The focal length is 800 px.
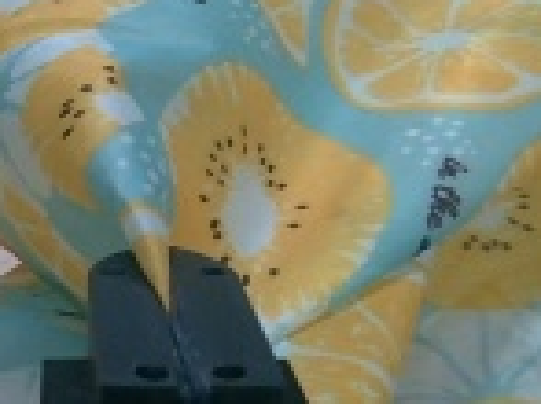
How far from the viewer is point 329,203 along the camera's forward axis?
0.147m

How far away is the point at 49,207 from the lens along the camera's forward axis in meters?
0.119

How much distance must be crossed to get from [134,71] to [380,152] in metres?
0.054

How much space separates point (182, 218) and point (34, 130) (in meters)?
0.026

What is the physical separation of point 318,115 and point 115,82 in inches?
2.02

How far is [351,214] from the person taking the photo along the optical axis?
0.145m

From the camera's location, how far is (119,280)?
9.7 centimetres

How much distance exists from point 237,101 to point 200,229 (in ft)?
0.104

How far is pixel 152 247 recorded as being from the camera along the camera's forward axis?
0.102 meters

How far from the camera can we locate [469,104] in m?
0.171

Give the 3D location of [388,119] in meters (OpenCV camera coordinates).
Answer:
(0.021, -0.015, 0.164)

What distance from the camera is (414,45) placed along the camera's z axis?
17.9 centimetres

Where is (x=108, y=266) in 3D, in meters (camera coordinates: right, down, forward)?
(-0.021, 0.008, 0.103)

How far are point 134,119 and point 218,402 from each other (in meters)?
0.051

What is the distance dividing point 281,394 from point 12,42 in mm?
81

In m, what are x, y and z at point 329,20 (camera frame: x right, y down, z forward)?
(0.011, -0.037, 0.175)

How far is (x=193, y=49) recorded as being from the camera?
0.459ft

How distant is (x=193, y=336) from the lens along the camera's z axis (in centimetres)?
8.7
